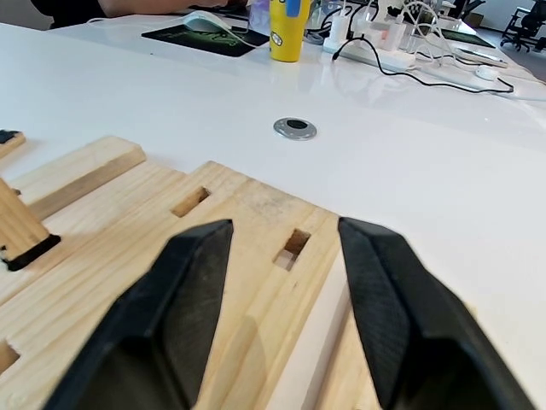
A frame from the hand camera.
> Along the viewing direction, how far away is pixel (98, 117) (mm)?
310 millimeters
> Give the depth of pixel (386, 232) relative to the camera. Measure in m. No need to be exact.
0.08 meters
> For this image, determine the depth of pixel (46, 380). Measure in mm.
108 millimeters
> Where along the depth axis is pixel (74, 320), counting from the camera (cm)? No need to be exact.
13 centimeters
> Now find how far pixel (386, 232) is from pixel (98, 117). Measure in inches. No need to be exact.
14 inches
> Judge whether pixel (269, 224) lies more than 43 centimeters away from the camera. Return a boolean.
False
